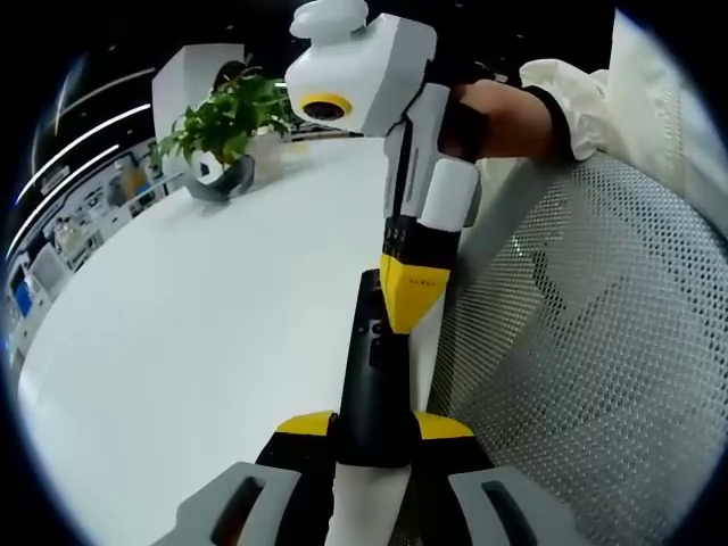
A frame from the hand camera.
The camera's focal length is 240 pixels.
Can you see the potted green plant? True or false? -> true
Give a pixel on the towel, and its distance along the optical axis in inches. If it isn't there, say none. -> none
Where in the image can you see a white table? If it isn't there, say none. -> (193, 330)
Camera-to-black remote control range in inches? Roughly is fine. If it isn't there, say none. -> 5
